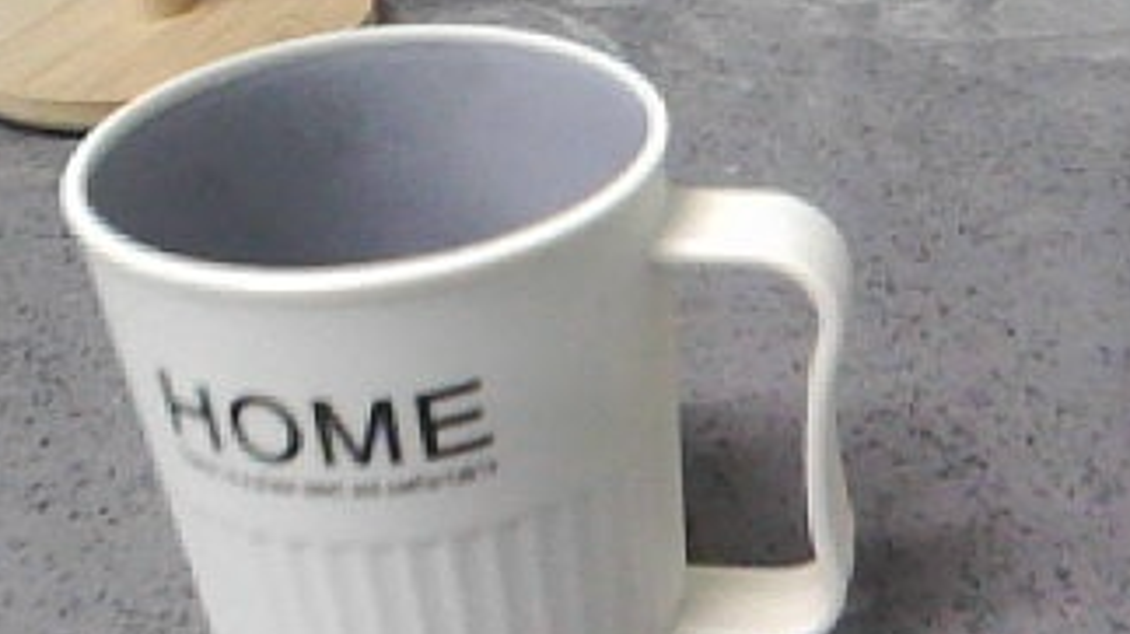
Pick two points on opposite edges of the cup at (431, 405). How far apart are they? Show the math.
Actual size: about 10.2 cm
Edge pixels: (168, 498), (848, 259)
Apparent size = sqrt((848 - 168)^2 + (498 - 259)^2) = 721 px
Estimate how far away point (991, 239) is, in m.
0.41
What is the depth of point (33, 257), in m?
0.42
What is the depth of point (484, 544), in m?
0.24
